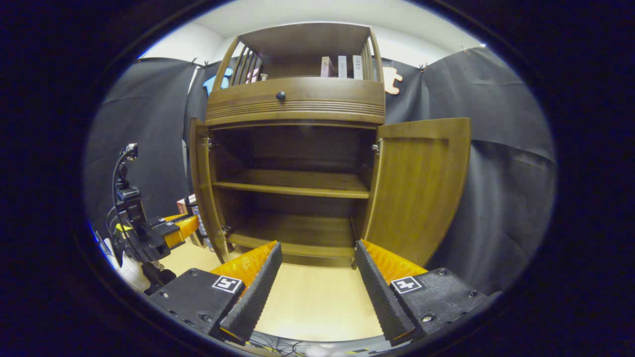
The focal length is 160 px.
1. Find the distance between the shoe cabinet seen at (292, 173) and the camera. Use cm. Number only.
56.2
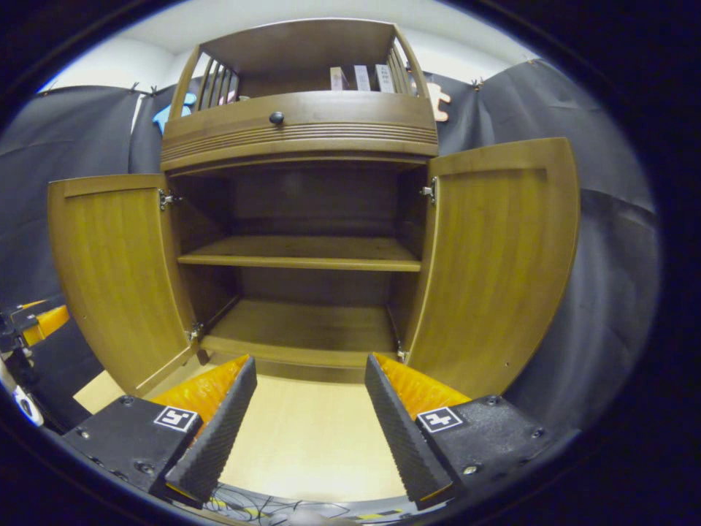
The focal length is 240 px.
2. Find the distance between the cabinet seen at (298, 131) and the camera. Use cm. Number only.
28.2
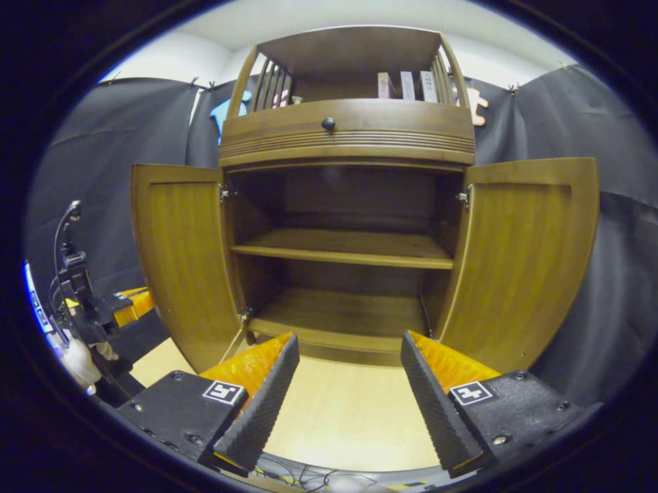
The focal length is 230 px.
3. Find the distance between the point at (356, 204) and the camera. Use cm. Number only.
62.3
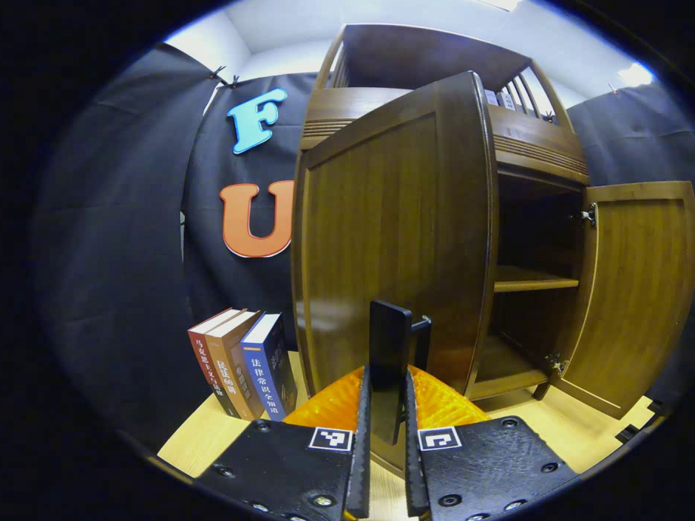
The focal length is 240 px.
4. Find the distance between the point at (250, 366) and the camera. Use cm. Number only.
34.1
